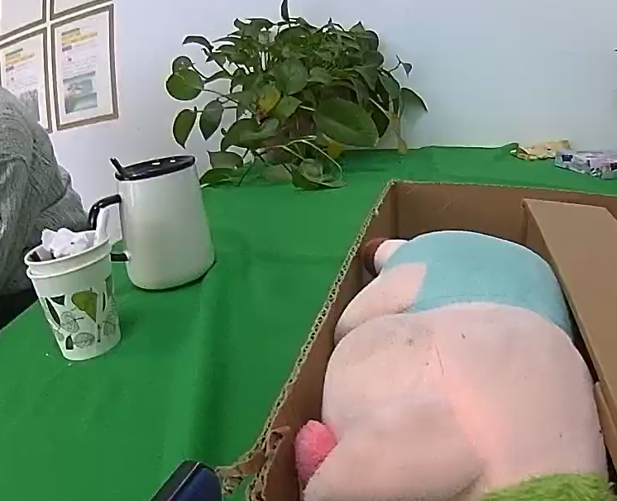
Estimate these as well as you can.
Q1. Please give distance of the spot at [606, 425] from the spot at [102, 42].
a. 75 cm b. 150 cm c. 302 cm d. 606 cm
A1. b

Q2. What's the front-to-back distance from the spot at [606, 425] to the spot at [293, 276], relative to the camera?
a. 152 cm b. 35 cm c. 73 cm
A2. b

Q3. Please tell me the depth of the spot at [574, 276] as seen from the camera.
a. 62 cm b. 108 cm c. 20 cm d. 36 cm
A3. c

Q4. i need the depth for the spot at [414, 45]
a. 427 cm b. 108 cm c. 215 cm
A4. b

